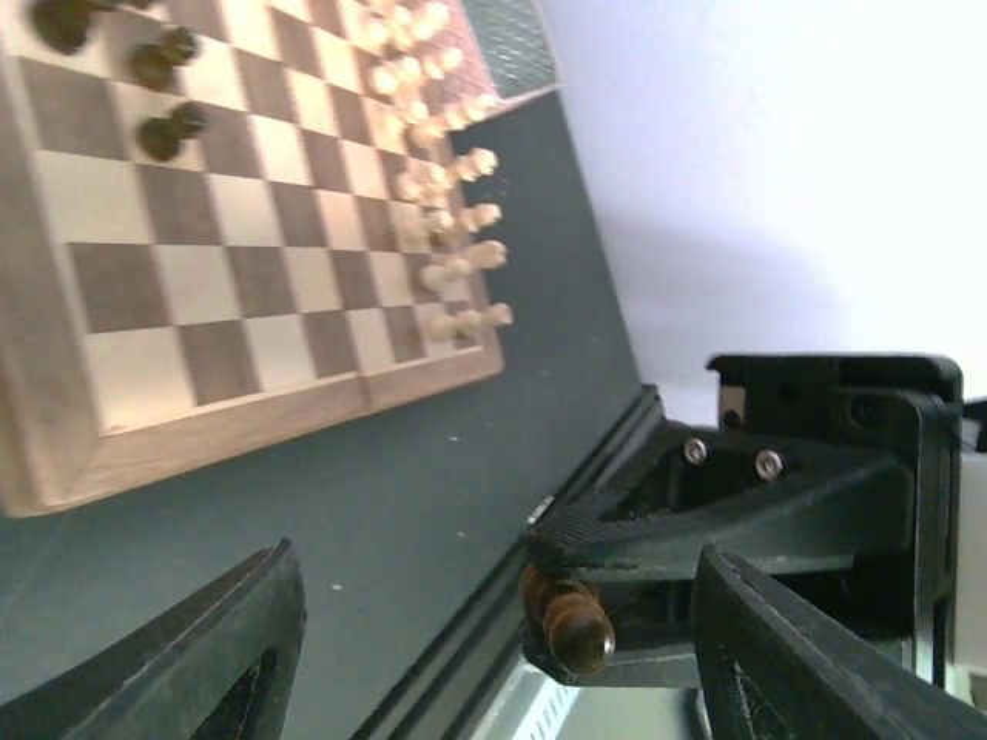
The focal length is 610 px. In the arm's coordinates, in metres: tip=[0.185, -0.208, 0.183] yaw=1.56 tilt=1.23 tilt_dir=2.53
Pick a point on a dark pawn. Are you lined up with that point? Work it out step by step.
Dark pawn: at (162, 134)
Spot straight below the gripper: (10, 611)
Offset right in the image ≈ -0.017 m, ignoring height (the point only appears right of the landing spot because of the viewpoint)
Offset up in the image ≈ 0.161 m
Image right, in the arm's axes = (cos(yaw), sin(yaw)) = (cos(1.56), sin(1.56)) = (0.011, 1.000)
Image up, in the arm's axes = (-sin(yaw), cos(yaw)) = (-1.000, 0.011)
Move = offset right * image right + offset up * image up = -0.017 * (0.011, 1.000) + 0.161 * (-1.000, 0.011) = (-0.161, -0.015) m
Goal = tip + move = (0.185, -0.208) + (-0.161, -0.015) = (0.024, -0.223) m
Length of the move = sqrt((-0.161)^2 + (-0.015)^2) = 0.162 m
Lined up (within 0.02 m)? 0.162 >= 0.02, so no
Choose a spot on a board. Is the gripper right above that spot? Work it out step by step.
Board: at (213, 304)
Spot straight below the gripper: (10, 611)
Offset right in the image ≈ 0.023 m
Offset up in the image ≈ 0.112 m
Image right, in the arm's axes = (cos(yaw), sin(yaw)) = (cos(1.56), sin(1.56)) = (0.011, 1.000)
Image up, in the arm's axes = (-sin(yaw), cos(yaw)) = (-1.000, 0.011)
Move = offset right * image right + offset up * image up = 0.023 * (0.011, 1.000) + 0.112 * (-1.000, 0.011) = (-0.112, 0.024) m
Goal = tip + move = (0.185, -0.208) + (-0.112, 0.024) = (0.073, -0.184) m
Length of the move = sqrt((-0.112)^2 + 0.024^2) = 0.115 m
Lined up (within 0.02 m)? 0.115 >= 0.02, so no
